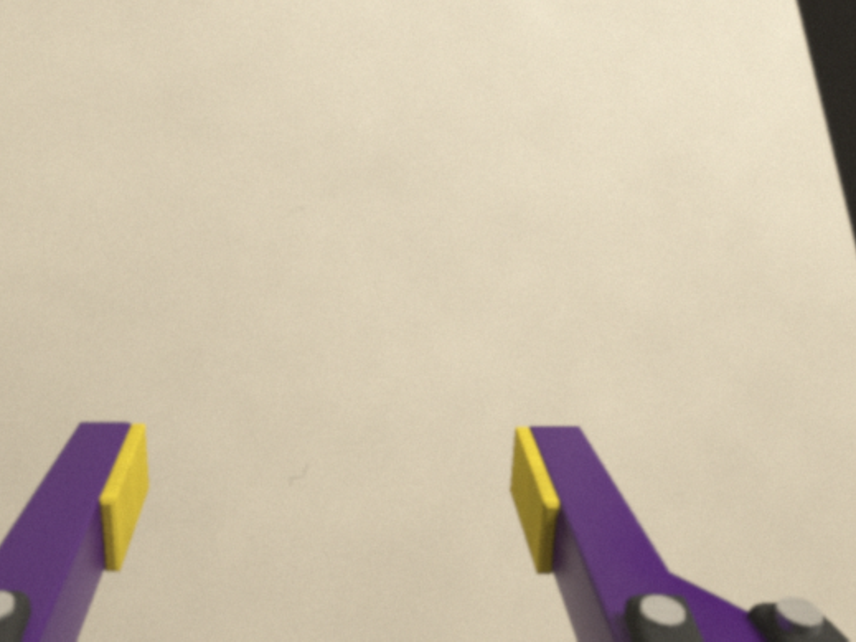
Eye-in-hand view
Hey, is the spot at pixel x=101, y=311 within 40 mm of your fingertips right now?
nope
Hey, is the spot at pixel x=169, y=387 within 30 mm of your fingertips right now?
nope
